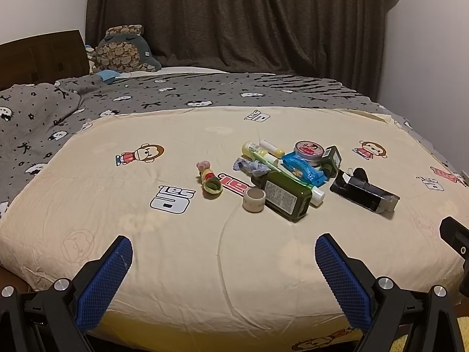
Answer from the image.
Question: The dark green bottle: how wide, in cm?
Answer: 5.5 cm

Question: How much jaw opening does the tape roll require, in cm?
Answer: 3.5 cm

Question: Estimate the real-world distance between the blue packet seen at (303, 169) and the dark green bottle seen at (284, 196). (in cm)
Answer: 11.1 cm

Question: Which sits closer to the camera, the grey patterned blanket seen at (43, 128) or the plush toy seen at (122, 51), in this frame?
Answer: the grey patterned blanket

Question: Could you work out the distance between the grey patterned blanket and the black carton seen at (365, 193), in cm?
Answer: 102.7 cm

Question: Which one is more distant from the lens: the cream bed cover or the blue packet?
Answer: the blue packet

